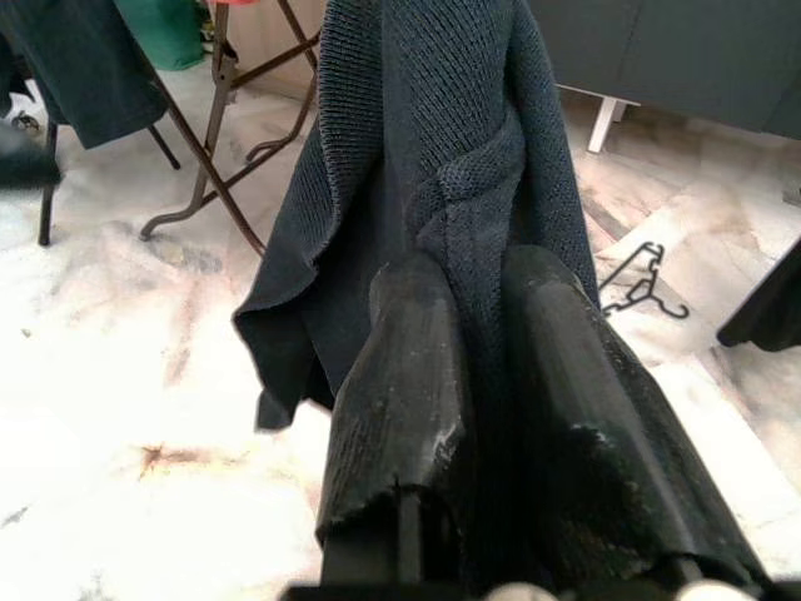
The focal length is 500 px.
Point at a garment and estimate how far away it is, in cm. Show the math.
Location: (76, 44)
Edges: (38, 83), (129, 35)
Span in the image = sqrt((129 - 38)^2 + (83 - 35)^2) = 103 px
True span: about 11.7 cm
Distance = focal length * true span / span in the image = 500 * 11.7 / 103 = 56.8 cm
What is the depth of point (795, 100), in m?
1.16
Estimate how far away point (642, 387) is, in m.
0.06
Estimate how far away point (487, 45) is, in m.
0.08
